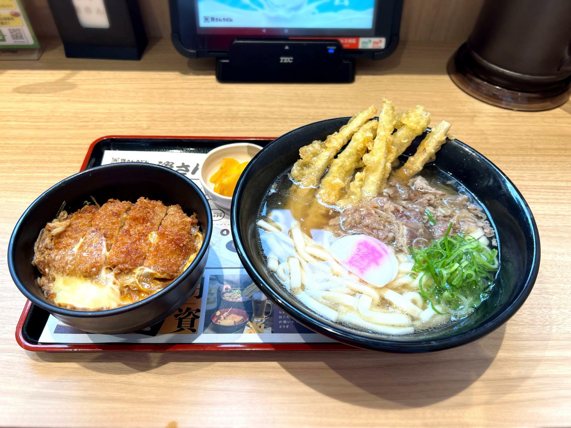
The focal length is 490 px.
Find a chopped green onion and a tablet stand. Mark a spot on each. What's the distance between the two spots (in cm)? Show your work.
Chopped green onion: pixel (454, 273), depth ≈ 37.5 cm
Tablet stand: pixel (285, 61), depth ≈ 61.0 cm
Difference in the image plane ≈ 26.8 cm
Depth difference = 61.0 − 37.5 = 23.5 cm
Distance = √(difference in the image plane² + depth difference²) = √(26.8² + 23.5²) = 35.6 cm
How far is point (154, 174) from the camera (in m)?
0.41
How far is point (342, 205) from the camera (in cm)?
44.8
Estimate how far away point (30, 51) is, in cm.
65.1
